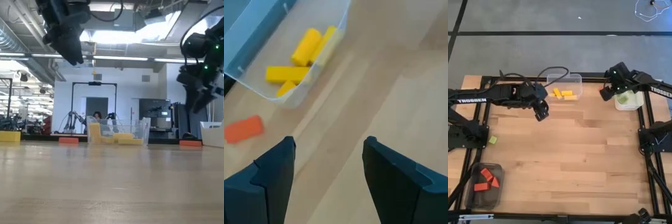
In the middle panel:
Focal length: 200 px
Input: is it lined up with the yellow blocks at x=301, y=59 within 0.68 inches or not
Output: No
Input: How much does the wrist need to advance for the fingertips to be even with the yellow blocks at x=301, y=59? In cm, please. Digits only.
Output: 24.3
